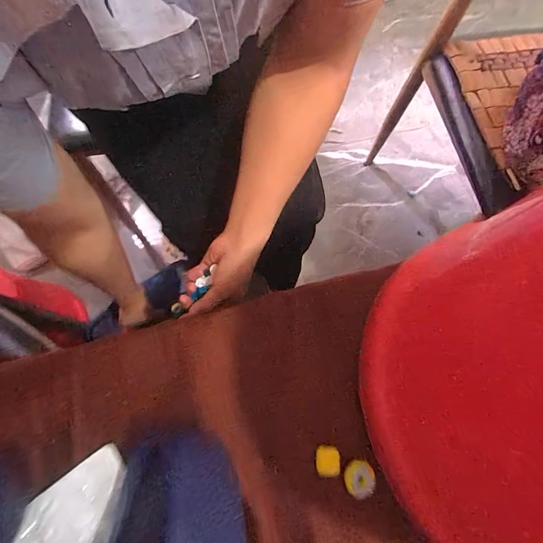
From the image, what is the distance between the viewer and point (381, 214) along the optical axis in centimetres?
106.5

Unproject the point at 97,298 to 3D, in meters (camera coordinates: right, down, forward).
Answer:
(-0.554, 0.085, 1.070)

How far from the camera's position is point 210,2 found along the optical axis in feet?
0.770

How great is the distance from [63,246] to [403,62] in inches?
54.74

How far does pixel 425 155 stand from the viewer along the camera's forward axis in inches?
44.98

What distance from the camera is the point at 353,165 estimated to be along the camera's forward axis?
3.671ft

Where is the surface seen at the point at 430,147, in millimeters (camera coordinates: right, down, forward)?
(539, -420, 1141)

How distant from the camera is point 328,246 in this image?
40.15 inches

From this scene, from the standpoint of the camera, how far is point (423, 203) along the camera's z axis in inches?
43.47

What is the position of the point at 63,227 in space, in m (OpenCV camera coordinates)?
(-0.253, -0.053, 0.410)

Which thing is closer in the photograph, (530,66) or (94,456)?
(94,456)

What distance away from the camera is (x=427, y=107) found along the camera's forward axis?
116.4 centimetres

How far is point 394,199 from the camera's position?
106.1cm

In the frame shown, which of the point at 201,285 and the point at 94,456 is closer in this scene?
the point at 94,456

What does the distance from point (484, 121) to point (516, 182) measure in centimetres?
14.0

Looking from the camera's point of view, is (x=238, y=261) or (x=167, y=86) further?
(x=238, y=261)

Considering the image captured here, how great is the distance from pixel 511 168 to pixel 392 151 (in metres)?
0.643

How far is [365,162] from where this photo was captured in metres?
1.115

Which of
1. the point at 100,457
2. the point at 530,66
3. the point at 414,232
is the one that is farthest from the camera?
the point at 414,232

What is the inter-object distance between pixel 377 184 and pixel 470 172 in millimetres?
488

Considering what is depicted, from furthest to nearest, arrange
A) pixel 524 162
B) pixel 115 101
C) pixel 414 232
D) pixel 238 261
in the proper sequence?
pixel 414 232, pixel 524 162, pixel 238 261, pixel 115 101

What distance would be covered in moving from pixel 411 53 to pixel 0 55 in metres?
1.502

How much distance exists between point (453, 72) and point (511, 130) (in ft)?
0.576
